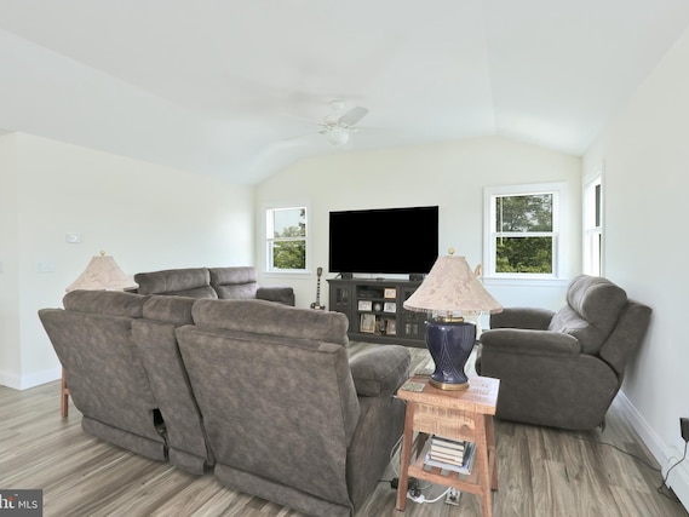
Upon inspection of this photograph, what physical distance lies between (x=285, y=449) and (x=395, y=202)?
438cm

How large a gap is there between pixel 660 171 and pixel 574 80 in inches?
40.5

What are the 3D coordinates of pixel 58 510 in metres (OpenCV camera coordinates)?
(-1.40, 1.23, 1.88)

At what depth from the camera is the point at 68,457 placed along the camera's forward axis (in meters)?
2.38

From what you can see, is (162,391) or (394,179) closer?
(162,391)

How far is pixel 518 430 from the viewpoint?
2.70m

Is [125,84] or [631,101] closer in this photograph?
[631,101]

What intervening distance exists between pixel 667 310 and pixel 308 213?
491cm

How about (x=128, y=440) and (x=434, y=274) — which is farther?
(x=128, y=440)

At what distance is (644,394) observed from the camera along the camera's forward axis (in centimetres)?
255

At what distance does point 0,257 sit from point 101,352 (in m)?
2.52

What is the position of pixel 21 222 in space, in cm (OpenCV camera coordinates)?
(-305, -34, 363)

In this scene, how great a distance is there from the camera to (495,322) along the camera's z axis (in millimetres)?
3739

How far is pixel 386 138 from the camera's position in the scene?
5.24m

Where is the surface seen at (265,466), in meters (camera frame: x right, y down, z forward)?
(-0.38, 1.01, 1.87)

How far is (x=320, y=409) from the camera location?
158 cm

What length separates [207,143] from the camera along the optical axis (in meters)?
5.00

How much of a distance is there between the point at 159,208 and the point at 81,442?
3224 mm

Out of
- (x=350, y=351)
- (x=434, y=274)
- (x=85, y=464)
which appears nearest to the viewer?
(x=434, y=274)

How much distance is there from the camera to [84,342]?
229cm

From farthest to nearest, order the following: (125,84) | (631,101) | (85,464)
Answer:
(125,84) > (631,101) > (85,464)

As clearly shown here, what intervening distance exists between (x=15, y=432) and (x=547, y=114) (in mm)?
5149

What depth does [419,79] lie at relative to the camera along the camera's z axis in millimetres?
3421
